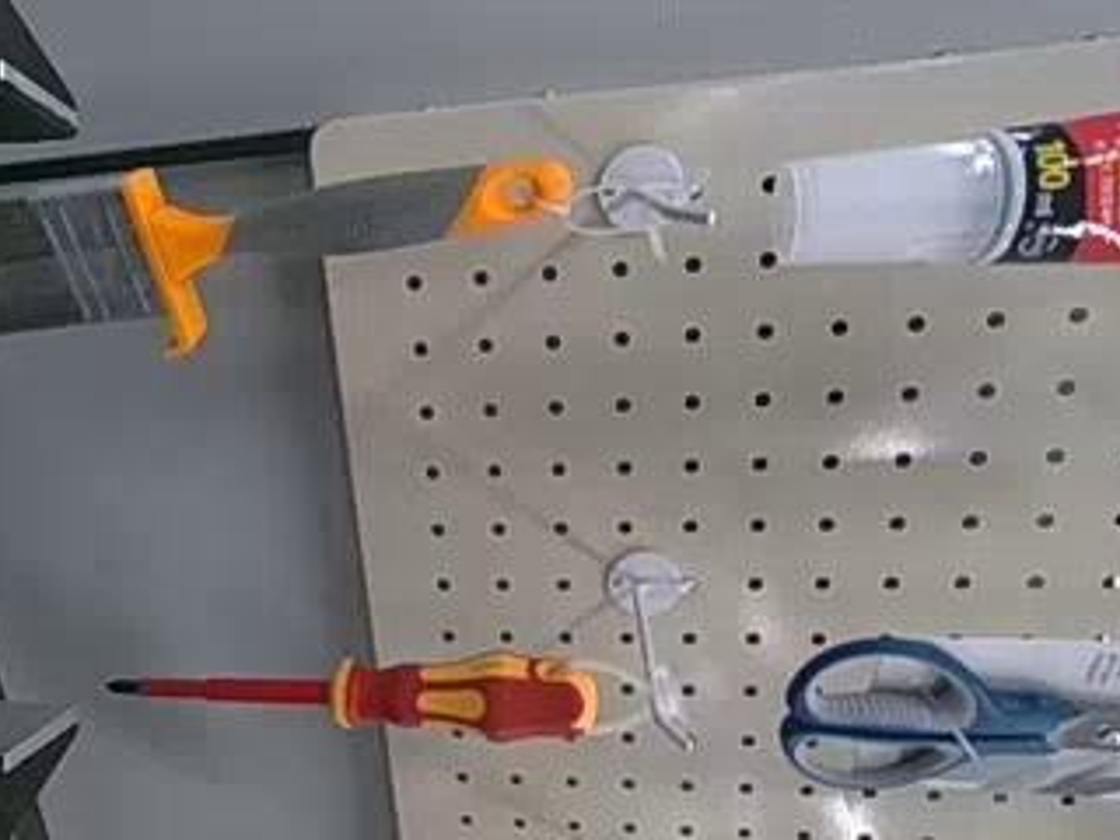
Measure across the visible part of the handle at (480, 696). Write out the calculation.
True size ≈ 9.8 cm
Opposite edges: (334, 696), (596, 696)
Size in pixels = 596 - 334 = 262 px
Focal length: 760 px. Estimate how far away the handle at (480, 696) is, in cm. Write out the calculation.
Distance from the camera = focal length × true size / size in pixels = 760 × 9.8 / 262 = 28.4 cm
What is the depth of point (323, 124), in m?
0.34
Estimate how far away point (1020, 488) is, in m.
0.31
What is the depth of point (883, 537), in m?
0.33
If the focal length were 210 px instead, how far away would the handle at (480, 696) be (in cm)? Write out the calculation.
Distance from the camera = focal length × true size / size in pixels = 210 × 9.8 / 262 = 7.9 cm
